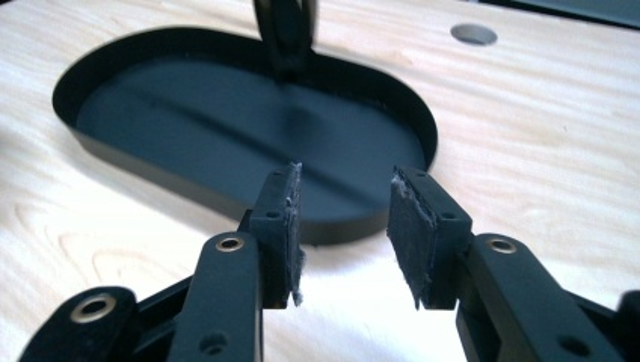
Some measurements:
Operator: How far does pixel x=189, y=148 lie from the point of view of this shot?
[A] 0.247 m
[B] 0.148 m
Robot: A
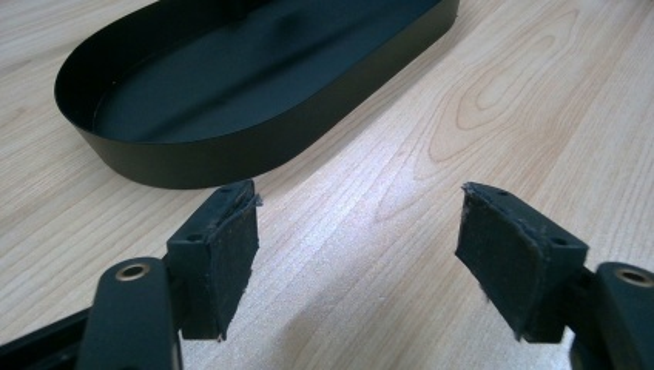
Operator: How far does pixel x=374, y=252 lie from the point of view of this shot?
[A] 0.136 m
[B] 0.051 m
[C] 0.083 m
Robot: A
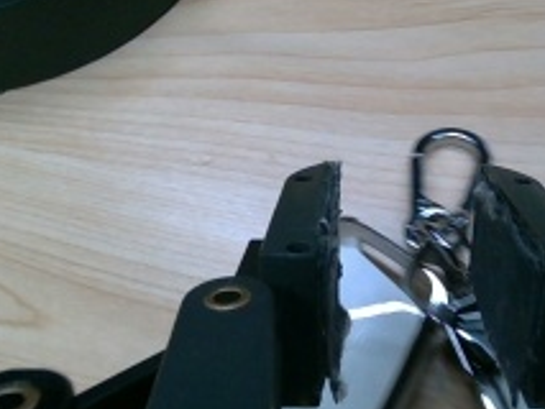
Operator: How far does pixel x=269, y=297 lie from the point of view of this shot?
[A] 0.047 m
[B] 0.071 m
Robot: B
